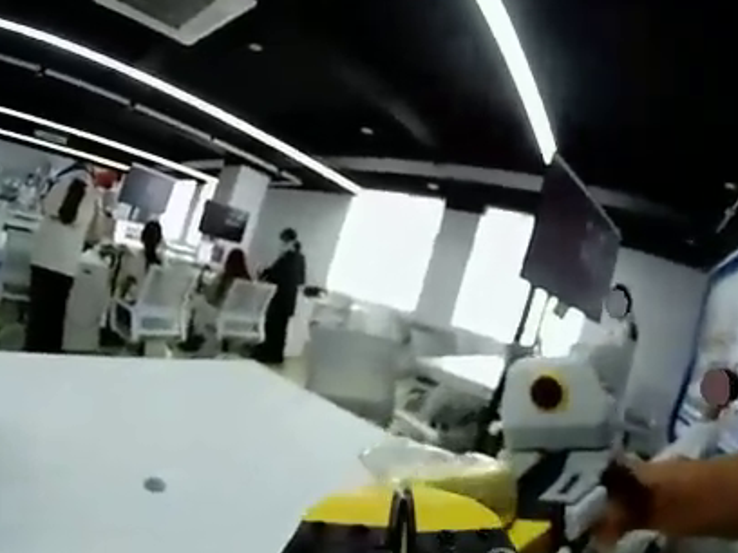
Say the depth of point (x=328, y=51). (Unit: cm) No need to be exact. 252 cm
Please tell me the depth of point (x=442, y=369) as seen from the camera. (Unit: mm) 2252 mm
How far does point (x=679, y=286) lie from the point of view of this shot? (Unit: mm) 3166 mm
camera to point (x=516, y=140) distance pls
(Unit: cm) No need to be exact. 318 cm
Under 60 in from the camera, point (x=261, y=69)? no
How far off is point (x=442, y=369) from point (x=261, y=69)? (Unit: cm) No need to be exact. 286 cm
